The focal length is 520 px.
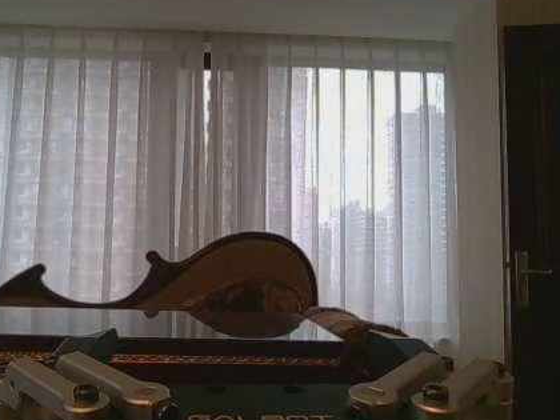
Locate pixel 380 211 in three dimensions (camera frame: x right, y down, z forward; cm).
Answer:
(61.1, 0.8, 331.1)

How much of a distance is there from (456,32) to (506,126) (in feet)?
2.581

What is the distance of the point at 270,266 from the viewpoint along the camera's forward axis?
2.506 m

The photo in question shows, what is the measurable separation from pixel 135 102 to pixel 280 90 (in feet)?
2.967

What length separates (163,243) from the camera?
3069 mm

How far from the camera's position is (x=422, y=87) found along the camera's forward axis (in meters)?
3.437

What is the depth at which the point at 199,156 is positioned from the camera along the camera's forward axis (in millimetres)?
3170

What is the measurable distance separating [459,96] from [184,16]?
1527mm

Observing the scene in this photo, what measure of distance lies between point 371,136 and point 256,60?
2.822ft

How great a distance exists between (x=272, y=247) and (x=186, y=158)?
0.940 metres

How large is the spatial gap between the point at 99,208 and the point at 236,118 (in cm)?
100.6

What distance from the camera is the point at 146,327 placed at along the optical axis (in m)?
0.954

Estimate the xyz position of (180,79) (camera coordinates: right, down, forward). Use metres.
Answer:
(-0.613, -0.808, 3.187)

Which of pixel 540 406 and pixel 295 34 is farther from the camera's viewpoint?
pixel 295 34

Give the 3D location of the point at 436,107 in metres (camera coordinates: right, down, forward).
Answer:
(0.979, -0.648, 3.439)

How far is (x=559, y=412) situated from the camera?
227.8cm

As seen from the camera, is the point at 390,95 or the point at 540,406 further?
the point at 390,95

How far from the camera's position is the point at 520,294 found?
232.6 cm

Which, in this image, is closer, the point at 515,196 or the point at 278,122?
the point at 515,196

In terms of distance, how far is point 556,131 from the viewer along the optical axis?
2.372 metres

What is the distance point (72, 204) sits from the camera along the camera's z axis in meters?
2.997
